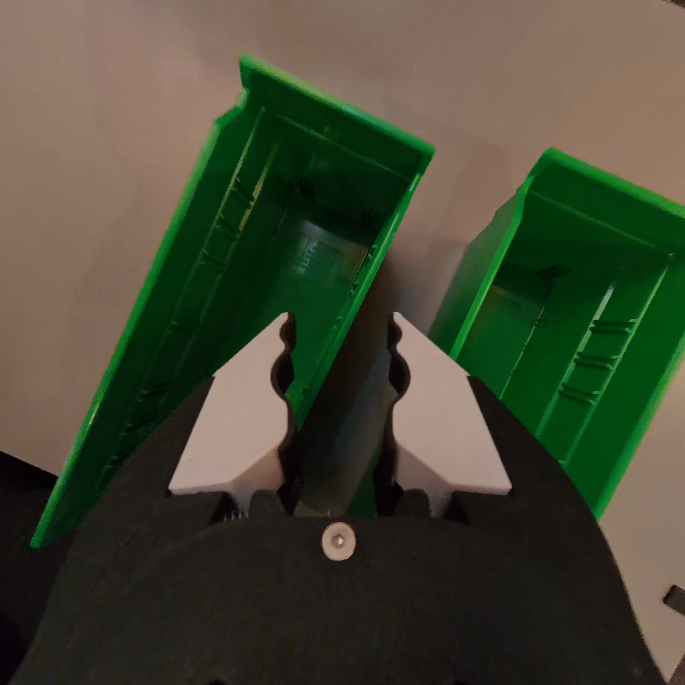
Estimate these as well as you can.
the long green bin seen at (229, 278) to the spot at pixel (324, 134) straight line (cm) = 11.0
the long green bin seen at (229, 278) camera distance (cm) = 20.8
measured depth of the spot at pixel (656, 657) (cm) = 25.6
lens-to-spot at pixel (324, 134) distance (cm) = 16.3
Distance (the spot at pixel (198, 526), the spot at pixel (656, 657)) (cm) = 44.2
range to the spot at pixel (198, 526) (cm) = 5.4
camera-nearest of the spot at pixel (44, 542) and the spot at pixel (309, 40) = spot at pixel (44, 542)
